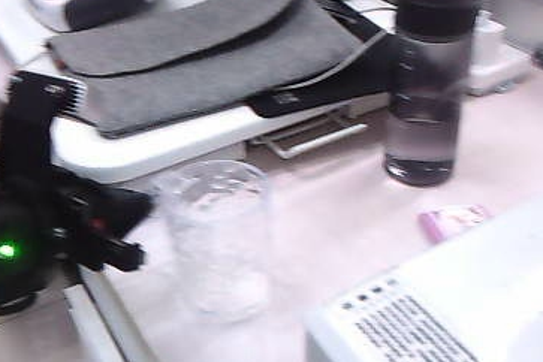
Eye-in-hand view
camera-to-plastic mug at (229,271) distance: 486 millimetres
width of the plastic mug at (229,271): 69 millimetres
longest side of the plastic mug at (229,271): 120 millimetres
